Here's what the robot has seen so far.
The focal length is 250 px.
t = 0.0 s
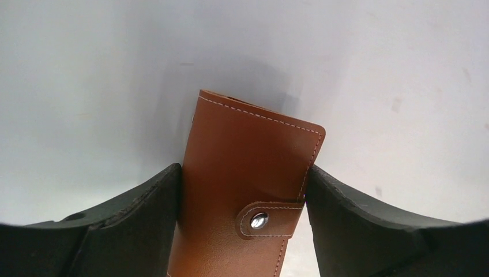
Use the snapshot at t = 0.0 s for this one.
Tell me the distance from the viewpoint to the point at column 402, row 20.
The distance from the camera to the point at column 402, row 20 is 165 millimetres.
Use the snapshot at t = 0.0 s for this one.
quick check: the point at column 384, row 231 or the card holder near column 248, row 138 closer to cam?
Depth-wise, of the point at column 384, row 231 and the card holder near column 248, row 138, the nearer is the point at column 384, row 231.
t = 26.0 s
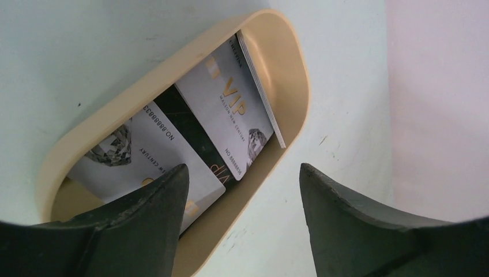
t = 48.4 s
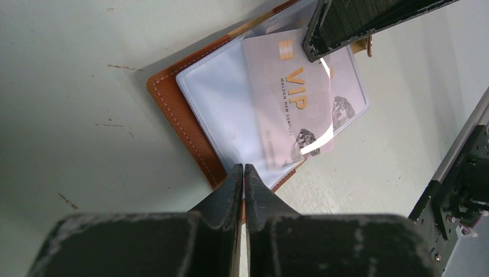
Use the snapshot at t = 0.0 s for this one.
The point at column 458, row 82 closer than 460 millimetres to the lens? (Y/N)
Y
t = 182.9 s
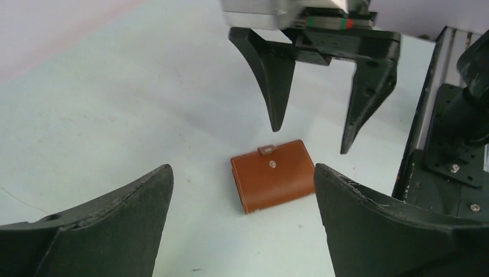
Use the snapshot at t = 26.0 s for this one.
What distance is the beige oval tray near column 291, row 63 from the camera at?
Looking through the camera, the beige oval tray near column 291, row 63 is about 193 millimetres away.
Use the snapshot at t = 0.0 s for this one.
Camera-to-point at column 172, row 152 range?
In camera coordinates, the point at column 172, row 152 has a depth of 150 millimetres.
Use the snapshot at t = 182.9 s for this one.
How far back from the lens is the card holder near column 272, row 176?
From where the picture was taken, the card holder near column 272, row 176 is about 320 millimetres away.
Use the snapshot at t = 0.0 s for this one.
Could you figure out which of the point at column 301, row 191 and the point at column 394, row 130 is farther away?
Of the two, the point at column 301, row 191 and the point at column 394, row 130, the farther is the point at column 394, row 130.
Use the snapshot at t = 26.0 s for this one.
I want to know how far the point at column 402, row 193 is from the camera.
The photo places the point at column 402, row 193 at a depth of 685 millimetres.
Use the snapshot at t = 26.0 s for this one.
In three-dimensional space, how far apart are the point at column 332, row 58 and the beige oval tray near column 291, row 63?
The direct distance between the point at column 332, row 58 and the beige oval tray near column 291, row 63 works out to 149 millimetres.
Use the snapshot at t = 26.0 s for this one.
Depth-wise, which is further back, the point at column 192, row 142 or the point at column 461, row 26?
Of the point at column 192, row 142 and the point at column 461, row 26, the one with the larger depth is the point at column 461, row 26.
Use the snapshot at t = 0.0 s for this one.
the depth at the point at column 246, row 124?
Along the camera's viewing axis, the point at column 246, row 124 is 115 millimetres out.
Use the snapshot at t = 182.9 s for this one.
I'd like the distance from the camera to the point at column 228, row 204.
Seen from the camera, the point at column 228, row 204 lies at a depth of 328 millimetres.
